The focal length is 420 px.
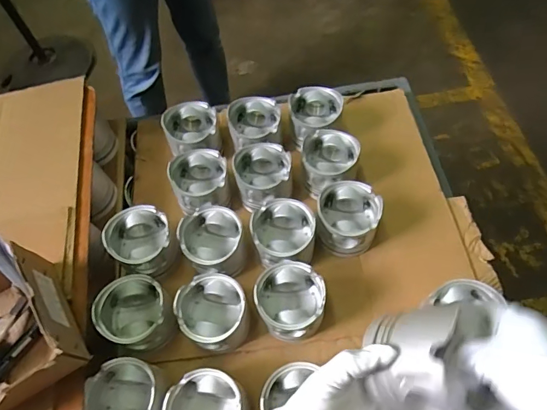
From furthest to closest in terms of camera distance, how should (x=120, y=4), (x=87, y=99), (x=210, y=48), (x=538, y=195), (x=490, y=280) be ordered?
1. (x=538, y=195)
2. (x=210, y=48)
3. (x=120, y=4)
4. (x=87, y=99)
5. (x=490, y=280)

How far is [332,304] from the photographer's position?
2.081 feet

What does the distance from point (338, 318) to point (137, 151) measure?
47.5cm

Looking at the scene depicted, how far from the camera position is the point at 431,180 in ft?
2.35

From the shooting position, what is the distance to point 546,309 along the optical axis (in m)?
1.26

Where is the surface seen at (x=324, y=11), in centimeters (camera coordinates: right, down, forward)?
(24.6, -94.4, 205.7)

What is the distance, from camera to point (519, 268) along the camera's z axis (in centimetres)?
133.8

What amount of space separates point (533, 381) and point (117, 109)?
6.727ft

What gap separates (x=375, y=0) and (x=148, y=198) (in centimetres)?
179.8

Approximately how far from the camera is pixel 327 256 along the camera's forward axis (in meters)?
0.67

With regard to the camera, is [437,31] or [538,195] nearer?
[538,195]

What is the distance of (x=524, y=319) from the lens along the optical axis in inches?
13.23

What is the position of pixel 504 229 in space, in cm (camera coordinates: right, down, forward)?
(75.2, 8.1, 137.5)

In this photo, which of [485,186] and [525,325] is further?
[485,186]

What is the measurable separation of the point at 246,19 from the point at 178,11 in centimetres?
87.8

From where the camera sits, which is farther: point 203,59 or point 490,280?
point 203,59

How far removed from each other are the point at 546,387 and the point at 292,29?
76.67 inches

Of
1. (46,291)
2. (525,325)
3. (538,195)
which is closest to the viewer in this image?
(525,325)

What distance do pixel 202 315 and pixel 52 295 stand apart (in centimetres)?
19.9

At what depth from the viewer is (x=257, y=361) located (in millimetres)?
598

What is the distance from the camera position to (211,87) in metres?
1.42

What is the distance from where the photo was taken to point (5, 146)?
27.68 inches

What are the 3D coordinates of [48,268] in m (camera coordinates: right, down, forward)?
(-0.296, 0.084, 0.556)
